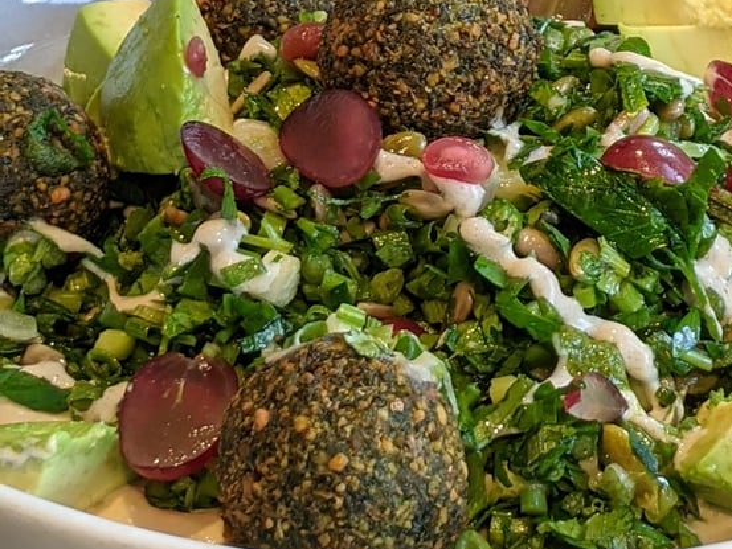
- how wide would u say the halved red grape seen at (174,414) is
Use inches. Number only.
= 0.7
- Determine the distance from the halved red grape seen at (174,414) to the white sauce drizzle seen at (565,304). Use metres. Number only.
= 0.069
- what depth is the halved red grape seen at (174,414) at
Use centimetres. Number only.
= 30.9
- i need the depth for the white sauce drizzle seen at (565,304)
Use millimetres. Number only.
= 320
